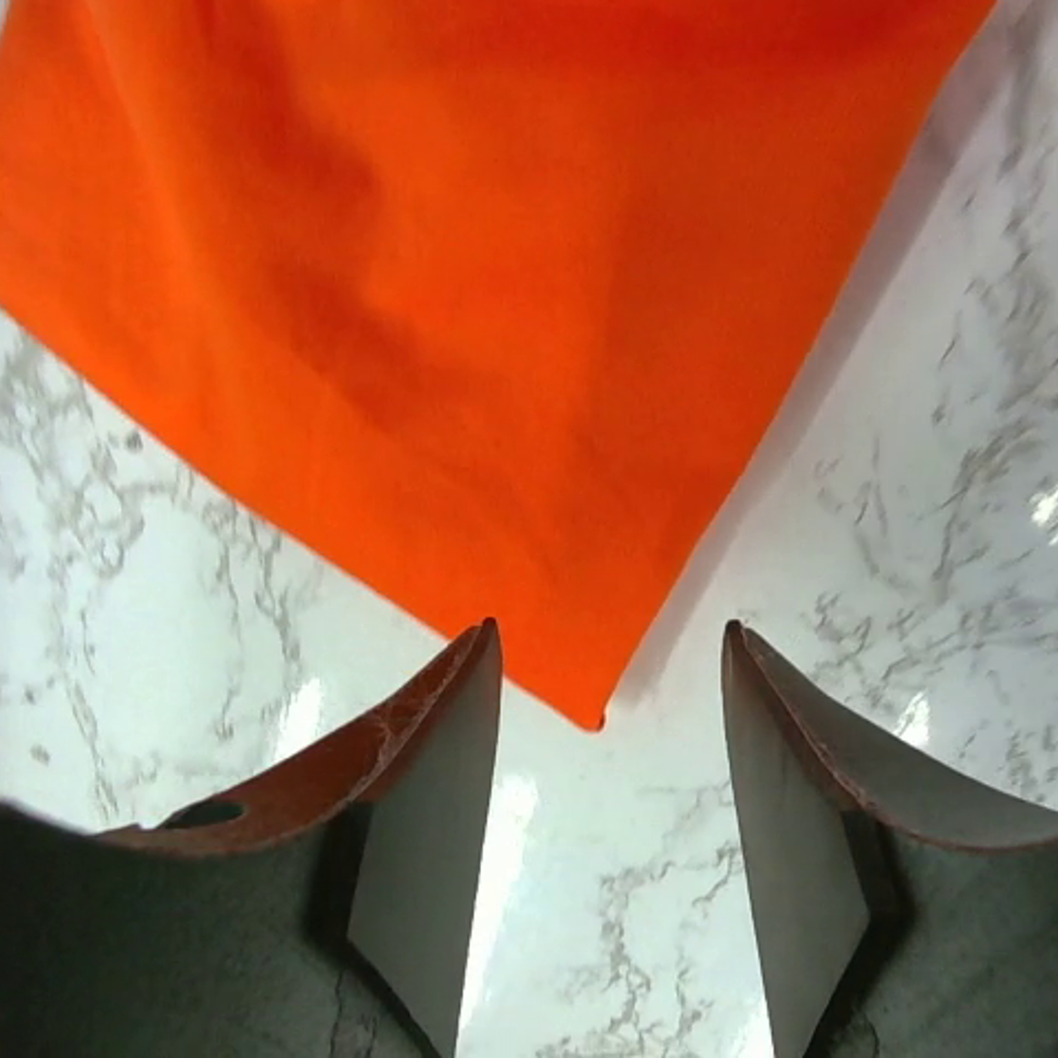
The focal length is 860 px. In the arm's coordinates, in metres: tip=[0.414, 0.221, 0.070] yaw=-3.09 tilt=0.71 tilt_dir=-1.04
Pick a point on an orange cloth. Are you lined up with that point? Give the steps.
Orange cloth: at (470, 281)
Spot straight below the gripper: (706, 560)
Error right in the picture ≈ -0.046 m
Error up in the picture ≈ 0.063 m
Picture right, in the arm's axes = (cos(yaw), sin(yaw)) = (cos(-3.09), sin(-3.09)) = (-0.999, -0.052)
Picture up, in the arm's axes = (-sin(yaw), cos(yaw)) = (0.052, -0.999)
Move = error right × picture right + error up × picture up = -0.046 × (-0.999, -0.052) + 0.063 × (0.052, -0.999) = (0.049, -0.061) m
Goal = tip + move = (0.414, 0.221) + (0.049, -0.061) = (0.463, 0.160) m
Distance to move = √(0.049² + (-0.061)²) = 0.078 m
Lined up (within 0.02 m)? 0.078 ≥ 0.02, so no
